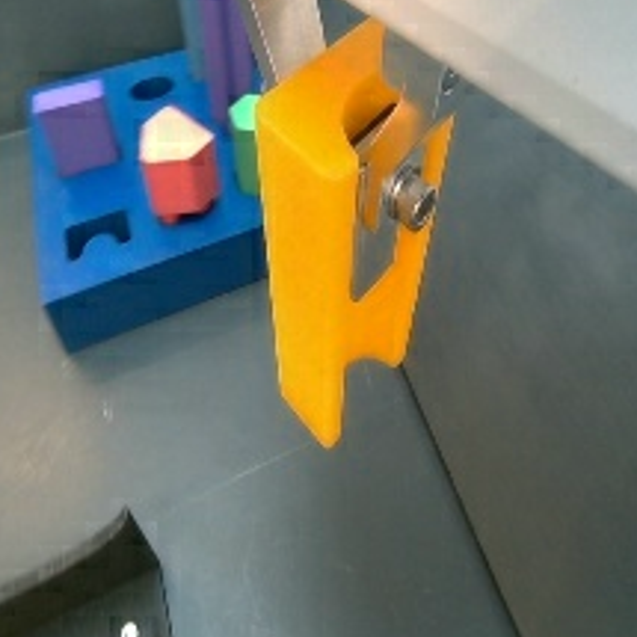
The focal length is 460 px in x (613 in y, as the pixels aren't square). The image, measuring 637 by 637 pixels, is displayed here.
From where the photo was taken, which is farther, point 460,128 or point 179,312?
point 179,312

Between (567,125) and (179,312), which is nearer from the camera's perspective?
(567,125)

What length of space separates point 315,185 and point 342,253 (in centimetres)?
1.7

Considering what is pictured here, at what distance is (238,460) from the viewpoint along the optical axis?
34.4 centimetres

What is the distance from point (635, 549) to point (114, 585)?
30.9 centimetres

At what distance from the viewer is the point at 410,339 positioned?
376 millimetres

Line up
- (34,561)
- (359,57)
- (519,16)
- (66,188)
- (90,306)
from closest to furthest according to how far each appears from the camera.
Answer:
(519,16)
(359,57)
(34,561)
(90,306)
(66,188)

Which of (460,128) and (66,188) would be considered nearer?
(460,128)

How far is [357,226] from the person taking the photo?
12.7cm

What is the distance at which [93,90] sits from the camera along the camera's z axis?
384 mm

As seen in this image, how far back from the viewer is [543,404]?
11.77 inches

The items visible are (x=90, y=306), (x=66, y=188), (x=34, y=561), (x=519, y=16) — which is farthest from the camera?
(x=66, y=188)

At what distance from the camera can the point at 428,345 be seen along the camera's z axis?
36.4 cm

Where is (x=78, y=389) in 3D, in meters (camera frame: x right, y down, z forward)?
(-0.193, 0.043, 0.366)

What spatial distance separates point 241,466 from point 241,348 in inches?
3.19

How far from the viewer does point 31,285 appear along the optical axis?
1.356 feet

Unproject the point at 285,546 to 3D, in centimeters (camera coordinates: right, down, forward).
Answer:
(-2.3, 11.8, 31.5)

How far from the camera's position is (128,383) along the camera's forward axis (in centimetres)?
37.0

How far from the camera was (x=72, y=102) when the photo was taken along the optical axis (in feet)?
1.232

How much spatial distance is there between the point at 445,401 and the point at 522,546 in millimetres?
90

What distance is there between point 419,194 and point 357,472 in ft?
0.818

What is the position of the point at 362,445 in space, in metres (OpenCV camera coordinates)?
(0.034, 0.073, 0.353)

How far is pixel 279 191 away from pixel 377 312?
0.060 metres
